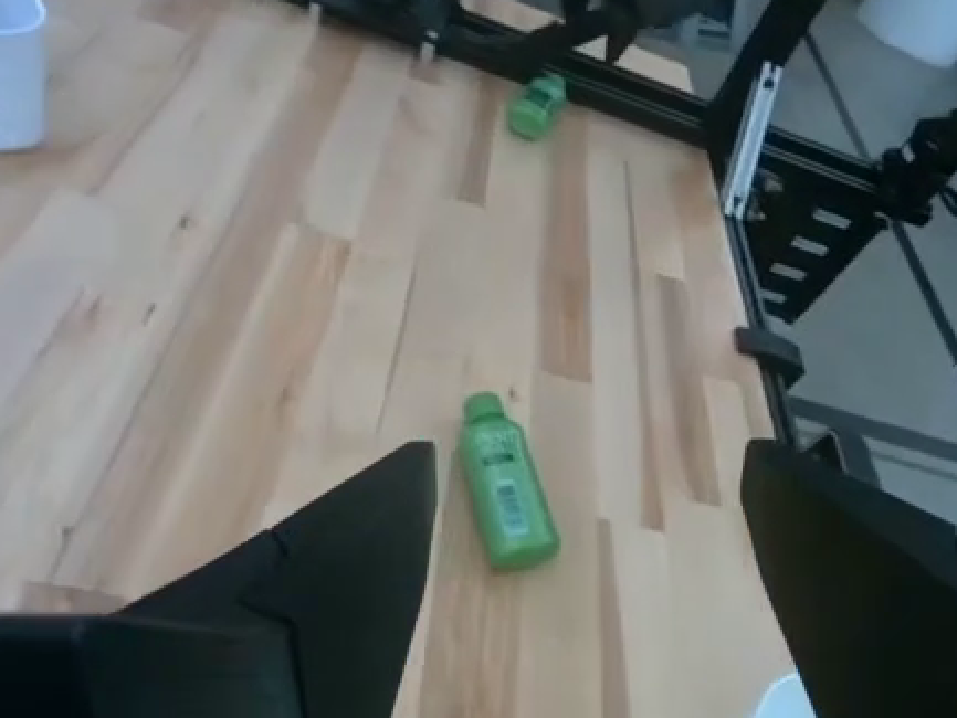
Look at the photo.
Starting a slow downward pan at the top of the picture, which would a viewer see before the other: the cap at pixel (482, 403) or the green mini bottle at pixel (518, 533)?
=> The cap
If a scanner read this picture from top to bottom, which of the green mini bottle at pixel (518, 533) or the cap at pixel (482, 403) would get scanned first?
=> The cap
